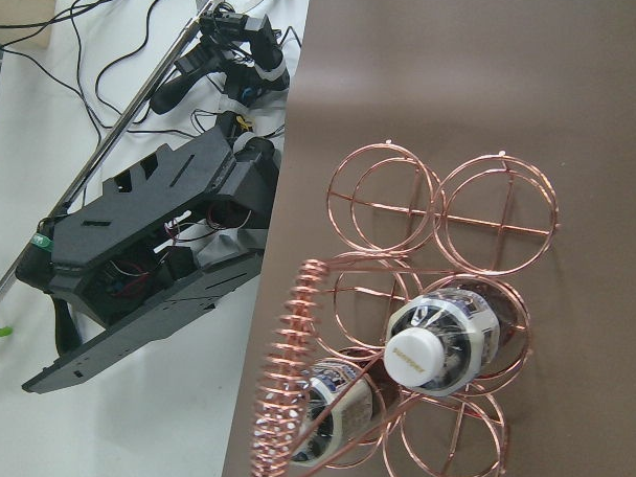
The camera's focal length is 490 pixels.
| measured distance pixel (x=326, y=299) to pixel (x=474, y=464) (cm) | 21.3 |
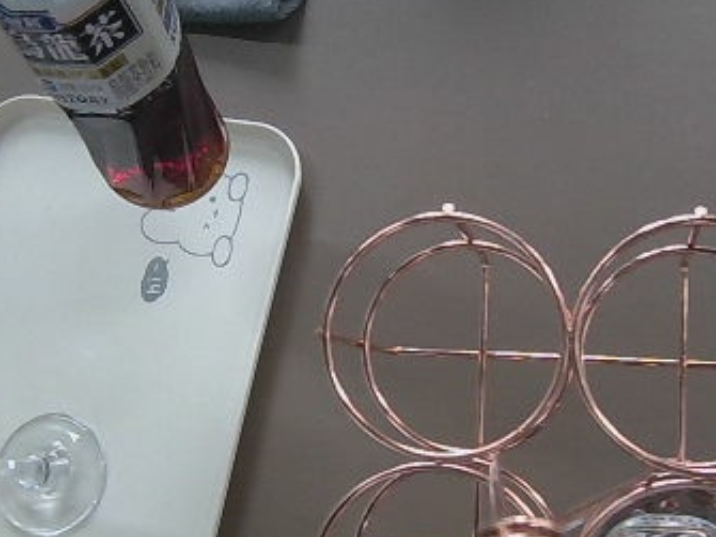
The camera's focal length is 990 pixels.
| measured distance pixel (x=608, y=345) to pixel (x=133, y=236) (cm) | 29.2 |
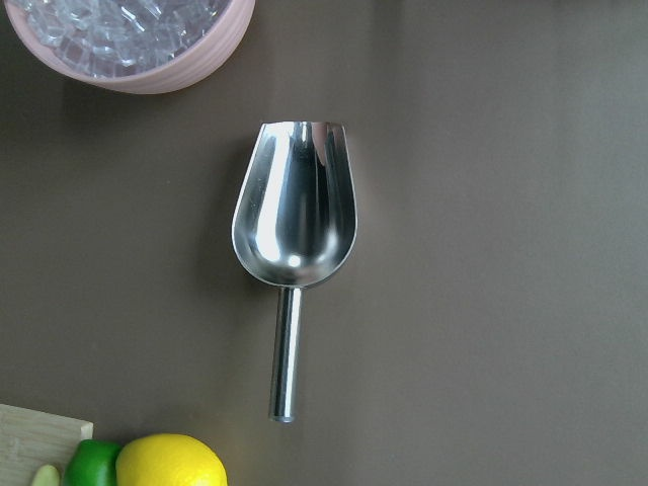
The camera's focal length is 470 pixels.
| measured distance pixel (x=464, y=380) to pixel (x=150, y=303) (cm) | 27.3 |
